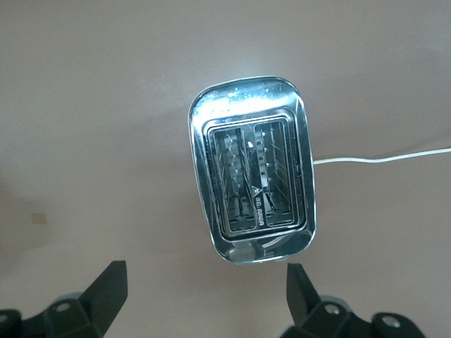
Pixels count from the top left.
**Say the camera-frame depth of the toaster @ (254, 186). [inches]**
15.2

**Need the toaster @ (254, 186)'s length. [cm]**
24.6

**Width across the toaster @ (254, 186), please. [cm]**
15.6

